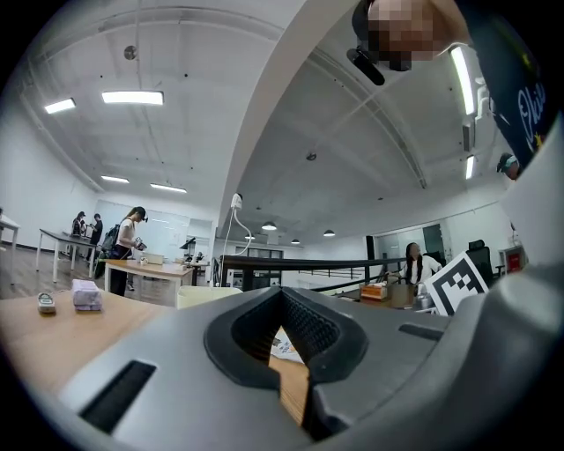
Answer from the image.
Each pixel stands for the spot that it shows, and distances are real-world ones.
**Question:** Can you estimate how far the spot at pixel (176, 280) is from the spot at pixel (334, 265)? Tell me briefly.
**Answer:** It's about 5 ft.

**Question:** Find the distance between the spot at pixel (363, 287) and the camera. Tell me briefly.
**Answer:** Looks like 3 ft.

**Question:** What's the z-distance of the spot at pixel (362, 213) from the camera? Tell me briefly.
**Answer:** About 18 ft.

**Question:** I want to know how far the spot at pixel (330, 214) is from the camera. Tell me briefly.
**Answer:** 20 ft, roughly.

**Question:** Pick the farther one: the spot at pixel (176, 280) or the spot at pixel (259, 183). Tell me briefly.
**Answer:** Looks like the spot at pixel (259, 183).

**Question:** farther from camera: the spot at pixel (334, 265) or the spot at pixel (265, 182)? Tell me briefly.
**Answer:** The spot at pixel (265, 182).

